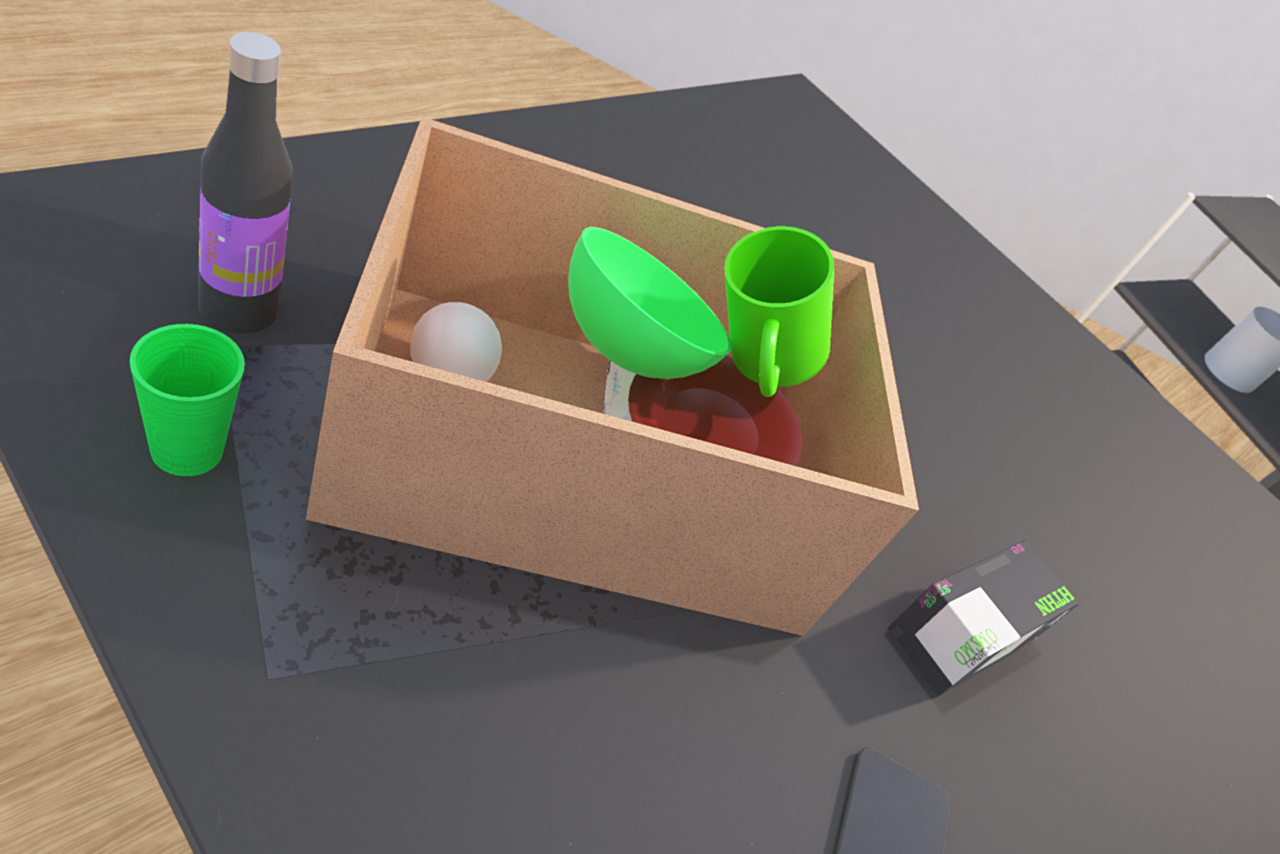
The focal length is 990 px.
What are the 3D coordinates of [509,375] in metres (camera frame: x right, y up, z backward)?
(-0.110, 0.044, -0.838)

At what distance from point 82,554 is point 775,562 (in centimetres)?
45.2

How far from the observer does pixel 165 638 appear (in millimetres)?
605

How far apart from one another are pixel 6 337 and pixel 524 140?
21.77 inches

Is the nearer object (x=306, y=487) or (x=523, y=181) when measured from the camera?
(x=306, y=487)

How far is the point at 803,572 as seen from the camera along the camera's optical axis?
70.7cm

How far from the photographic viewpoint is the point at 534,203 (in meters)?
0.788

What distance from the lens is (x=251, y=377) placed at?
2.465 feet

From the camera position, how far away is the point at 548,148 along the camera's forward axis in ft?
3.552

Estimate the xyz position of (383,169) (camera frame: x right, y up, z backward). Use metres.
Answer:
(-0.249, 0.250, -0.964)

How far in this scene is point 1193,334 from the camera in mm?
1663

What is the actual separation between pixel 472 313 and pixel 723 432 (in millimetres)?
215

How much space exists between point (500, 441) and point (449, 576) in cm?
13.3

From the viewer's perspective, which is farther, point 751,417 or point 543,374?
point 543,374

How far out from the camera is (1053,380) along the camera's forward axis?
112.2 centimetres

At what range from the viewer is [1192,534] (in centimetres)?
102.3

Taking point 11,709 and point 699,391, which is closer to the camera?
point 699,391
